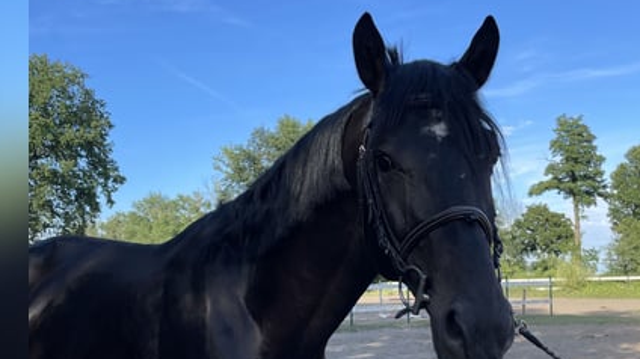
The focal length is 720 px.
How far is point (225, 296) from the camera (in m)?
1.84
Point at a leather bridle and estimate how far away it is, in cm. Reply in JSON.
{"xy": [415, 234], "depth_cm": 146.1}
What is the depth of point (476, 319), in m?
1.35
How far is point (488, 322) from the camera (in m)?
1.35
